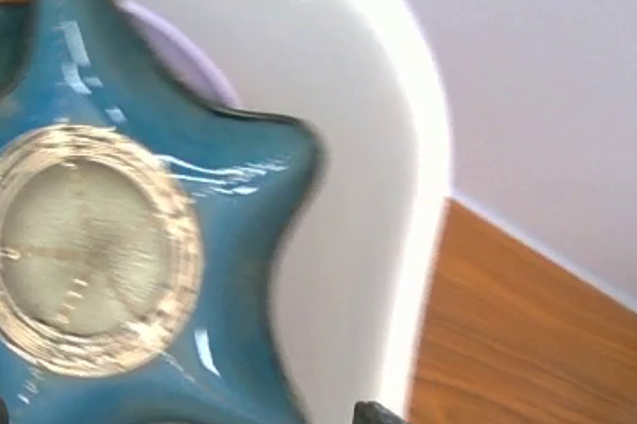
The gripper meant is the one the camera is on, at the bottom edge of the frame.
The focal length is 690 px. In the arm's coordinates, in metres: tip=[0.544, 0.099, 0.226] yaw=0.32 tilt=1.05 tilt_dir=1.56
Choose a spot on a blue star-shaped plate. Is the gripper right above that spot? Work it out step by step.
Blue star-shaped plate: at (6, 211)
Going straight down, the gripper lands at: (19, 400)
Error right in the image ≈ -0.008 m
Error up in the image ≈ 0.073 m
Image right, in the arm's axes = (cos(yaw), sin(yaw)) = (cos(0.32), sin(0.32)) = (0.949, 0.315)
Image up, in the arm's axes = (-sin(yaw), cos(yaw)) = (-0.315, 0.949)
Move = error right * image right + error up * image up = -0.008 * (0.949, 0.315) + 0.073 * (-0.315, 0.949) = (-0.031, 0.067) m
Goal = tip + move = (0.544, 0.099) + (-0.031, 0.067) = (0.513, 0.166) m
Distance to move = sqrt((-0.031)^2 + 0.067^2) = 0.074 m
Lined up (within 0.02 m)? 0.074 >= 0.02, so no
